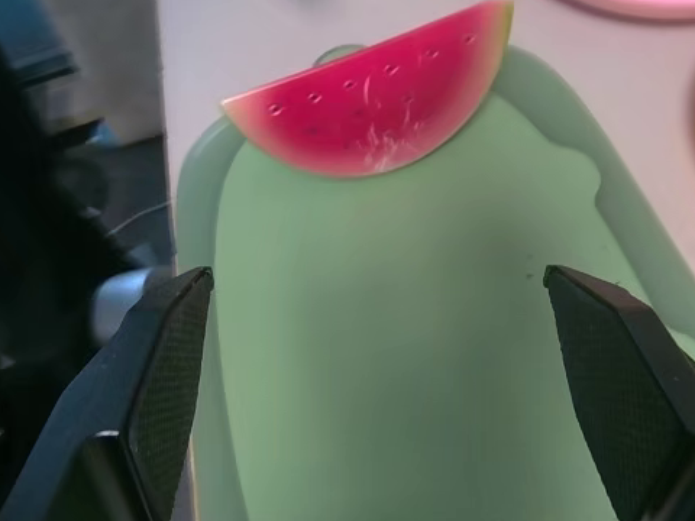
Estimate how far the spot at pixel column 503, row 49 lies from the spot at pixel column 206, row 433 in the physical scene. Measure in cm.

22.2cm

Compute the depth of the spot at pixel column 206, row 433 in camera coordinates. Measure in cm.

24.3cm

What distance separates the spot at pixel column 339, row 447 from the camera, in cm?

23.0cm

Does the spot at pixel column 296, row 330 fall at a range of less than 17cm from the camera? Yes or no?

no

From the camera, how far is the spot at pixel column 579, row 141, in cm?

27.8cm

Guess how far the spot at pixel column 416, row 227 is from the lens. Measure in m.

0.272m

